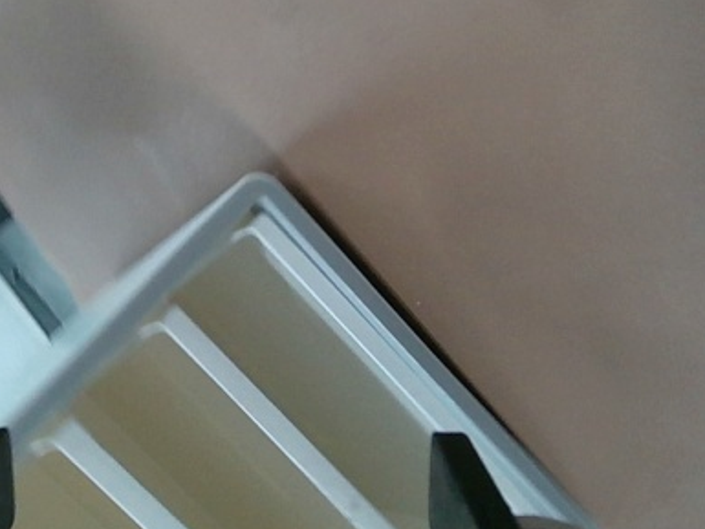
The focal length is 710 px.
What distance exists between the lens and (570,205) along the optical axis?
0.873ft

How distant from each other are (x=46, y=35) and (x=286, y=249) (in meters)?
0.209

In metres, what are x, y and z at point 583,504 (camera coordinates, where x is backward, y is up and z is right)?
(-0.409, -0.127, 0.122)

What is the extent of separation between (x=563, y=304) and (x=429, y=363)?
95 mm

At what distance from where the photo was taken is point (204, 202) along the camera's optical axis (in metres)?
0.431

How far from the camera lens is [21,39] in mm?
428

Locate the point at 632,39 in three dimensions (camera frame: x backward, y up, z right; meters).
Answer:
(-0.209, 0.065, 0.080)

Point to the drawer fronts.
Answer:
[279,396]

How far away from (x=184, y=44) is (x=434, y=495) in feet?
0.840

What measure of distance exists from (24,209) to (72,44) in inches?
12.39

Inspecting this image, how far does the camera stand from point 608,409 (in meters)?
0.337

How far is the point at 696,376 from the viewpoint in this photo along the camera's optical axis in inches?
11.42

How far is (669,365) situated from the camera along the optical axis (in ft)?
0.967

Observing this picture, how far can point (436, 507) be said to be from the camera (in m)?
0.153

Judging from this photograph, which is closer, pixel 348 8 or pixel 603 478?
pixel 348 8

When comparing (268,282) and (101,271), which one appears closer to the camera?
(268,282)

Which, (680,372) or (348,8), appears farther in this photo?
(680,372)

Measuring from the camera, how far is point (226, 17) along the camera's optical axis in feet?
0.989
